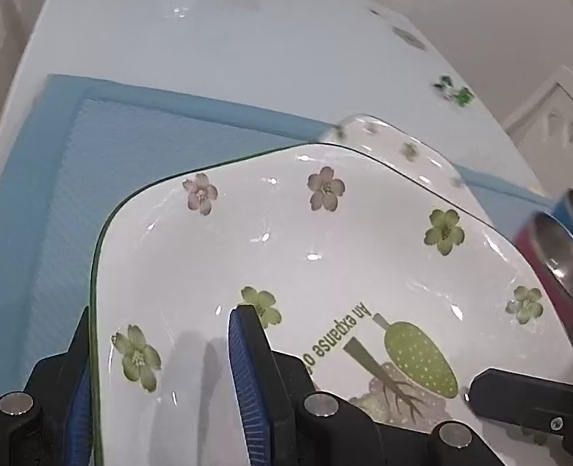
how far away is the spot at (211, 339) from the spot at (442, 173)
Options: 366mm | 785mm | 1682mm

366mm

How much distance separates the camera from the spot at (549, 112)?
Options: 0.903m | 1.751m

0.903m

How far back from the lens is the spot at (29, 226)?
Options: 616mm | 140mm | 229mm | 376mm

229mm

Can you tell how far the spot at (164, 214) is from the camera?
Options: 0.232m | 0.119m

0.119m

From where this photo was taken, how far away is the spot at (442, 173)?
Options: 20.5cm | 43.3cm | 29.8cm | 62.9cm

43.3cm

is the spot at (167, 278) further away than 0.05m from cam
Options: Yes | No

Yes

